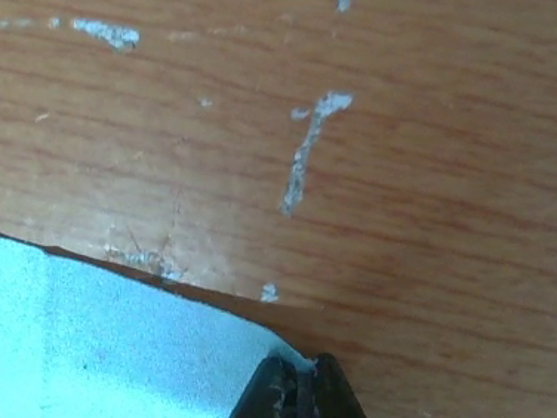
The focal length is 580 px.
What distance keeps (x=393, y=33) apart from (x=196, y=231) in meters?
0.04

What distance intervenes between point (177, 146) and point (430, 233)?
4.0 cm

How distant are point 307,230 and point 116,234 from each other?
0.103 feet

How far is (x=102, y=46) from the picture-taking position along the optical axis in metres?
0.09

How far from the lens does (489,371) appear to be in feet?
0.30

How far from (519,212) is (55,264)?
7.5 centimetres

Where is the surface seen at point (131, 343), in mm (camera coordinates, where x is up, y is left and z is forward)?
(-23, 25, 101)

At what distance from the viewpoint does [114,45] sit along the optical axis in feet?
0.28

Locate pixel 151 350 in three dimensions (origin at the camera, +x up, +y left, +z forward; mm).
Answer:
(-24, 22, 101)

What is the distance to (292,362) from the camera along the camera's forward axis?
96 millimetres

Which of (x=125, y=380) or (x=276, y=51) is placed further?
(x=125, y=380)

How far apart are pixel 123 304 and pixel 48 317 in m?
0.01

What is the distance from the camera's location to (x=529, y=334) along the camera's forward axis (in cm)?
8.8

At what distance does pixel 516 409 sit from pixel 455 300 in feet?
0.07

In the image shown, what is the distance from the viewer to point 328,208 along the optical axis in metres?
0.09

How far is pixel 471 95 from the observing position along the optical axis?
0.258ft

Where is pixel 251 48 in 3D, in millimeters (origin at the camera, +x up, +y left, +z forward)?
(23, 4, 82)

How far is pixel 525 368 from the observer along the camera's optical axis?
0.296 ft

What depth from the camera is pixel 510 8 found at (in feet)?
0.24
